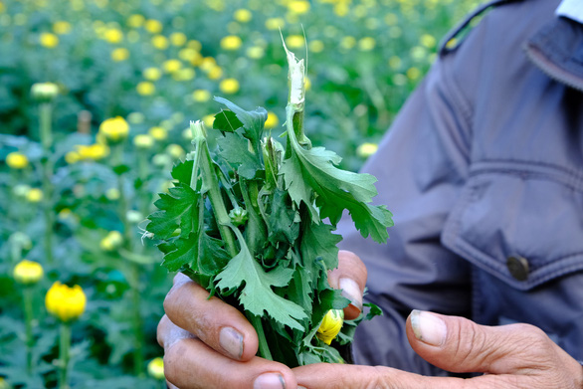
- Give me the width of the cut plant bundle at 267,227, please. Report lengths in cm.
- 11 cm
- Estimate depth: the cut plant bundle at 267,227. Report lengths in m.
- 0.45 m
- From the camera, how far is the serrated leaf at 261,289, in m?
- 0.42 m
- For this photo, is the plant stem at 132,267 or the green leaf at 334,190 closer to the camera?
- the green leaf
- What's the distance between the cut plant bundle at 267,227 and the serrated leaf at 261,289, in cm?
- 4 cm
